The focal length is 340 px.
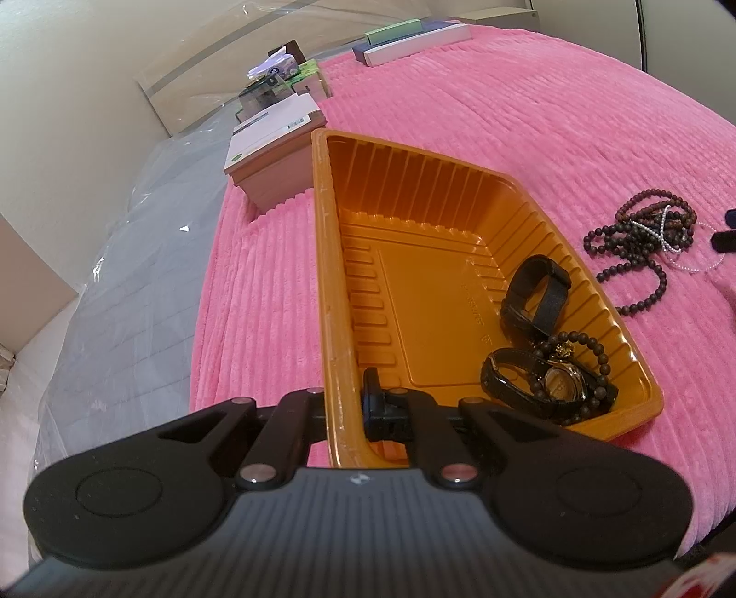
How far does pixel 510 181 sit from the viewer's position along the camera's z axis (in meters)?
0.306

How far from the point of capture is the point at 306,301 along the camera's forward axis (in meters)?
0.360

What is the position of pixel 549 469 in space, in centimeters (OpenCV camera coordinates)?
(3.6, 3.4, 5.2)

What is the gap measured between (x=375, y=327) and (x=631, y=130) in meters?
0.485

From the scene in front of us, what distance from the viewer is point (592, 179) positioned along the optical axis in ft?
1.032

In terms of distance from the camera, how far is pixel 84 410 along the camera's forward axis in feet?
1.361

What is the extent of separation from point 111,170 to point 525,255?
1438 millimetres

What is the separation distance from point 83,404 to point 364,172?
0.591 metres

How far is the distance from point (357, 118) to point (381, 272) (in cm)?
50.3

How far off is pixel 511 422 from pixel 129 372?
53.5 centimetres

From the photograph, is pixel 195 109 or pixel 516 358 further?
pixel 195 109

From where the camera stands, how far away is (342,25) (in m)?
1.372

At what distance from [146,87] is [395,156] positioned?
1949 mm

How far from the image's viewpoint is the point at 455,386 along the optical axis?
198 mm

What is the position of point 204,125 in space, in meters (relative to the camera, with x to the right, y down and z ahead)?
(-0.705, -0.747, 1.283)

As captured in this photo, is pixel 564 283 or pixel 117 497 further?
pixel 564 283

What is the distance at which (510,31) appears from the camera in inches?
31.10

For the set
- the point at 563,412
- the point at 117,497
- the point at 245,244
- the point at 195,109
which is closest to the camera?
the point at 117,497

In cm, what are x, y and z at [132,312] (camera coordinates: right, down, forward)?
(-41.9, 3.7, 52.1)

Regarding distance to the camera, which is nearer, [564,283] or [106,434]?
[564,283]

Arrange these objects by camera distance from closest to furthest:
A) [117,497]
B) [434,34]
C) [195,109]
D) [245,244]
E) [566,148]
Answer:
[117,497]
[566,148]
[245,244]
[434,34]
[195,109]

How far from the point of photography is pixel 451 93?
571mm

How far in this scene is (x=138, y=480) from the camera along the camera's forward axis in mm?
46
